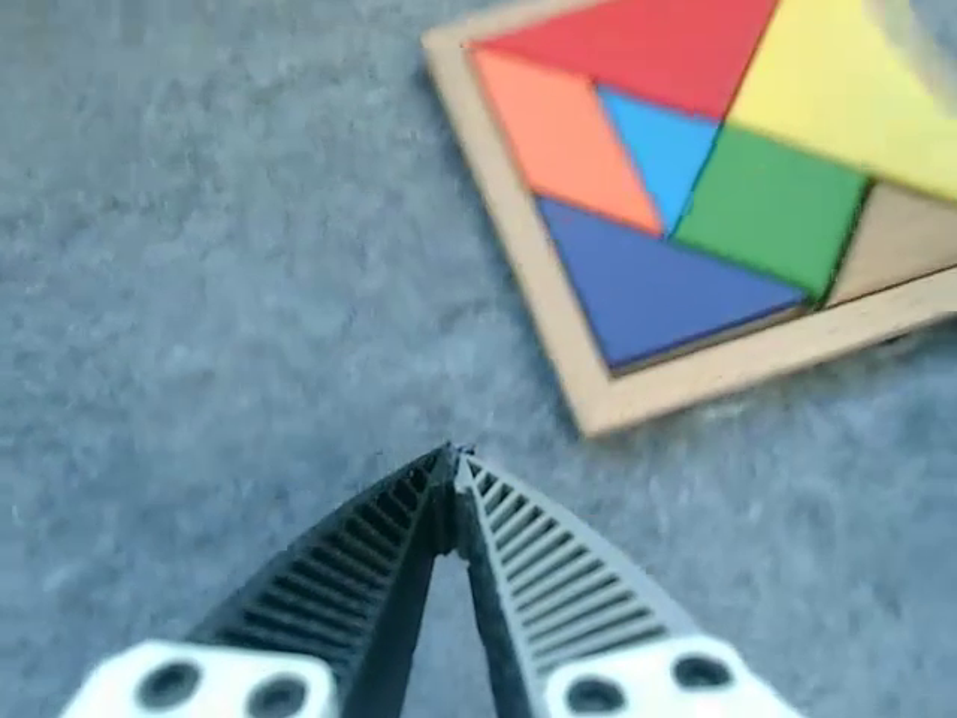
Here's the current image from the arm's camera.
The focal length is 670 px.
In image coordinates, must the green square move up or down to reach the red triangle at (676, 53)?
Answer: up
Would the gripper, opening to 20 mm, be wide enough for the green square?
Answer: no
